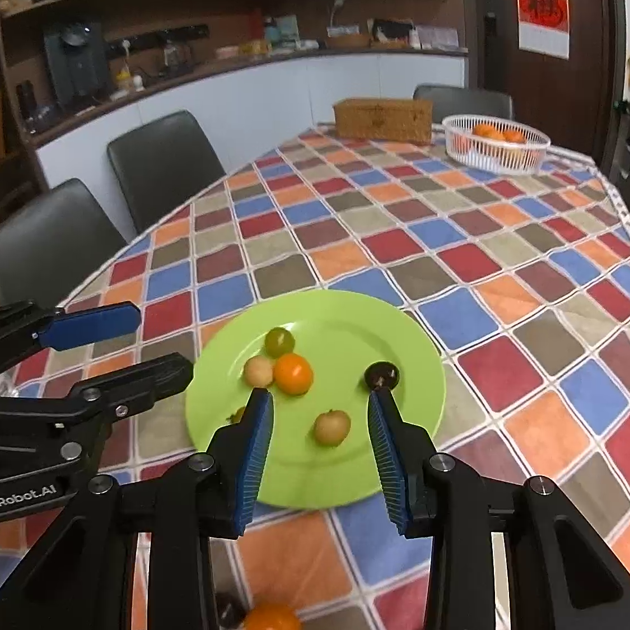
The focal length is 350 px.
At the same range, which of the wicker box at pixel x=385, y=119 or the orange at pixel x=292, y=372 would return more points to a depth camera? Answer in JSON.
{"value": "the wicker box"}
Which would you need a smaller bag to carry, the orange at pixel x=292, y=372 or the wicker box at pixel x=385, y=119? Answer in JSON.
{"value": "the orange"}
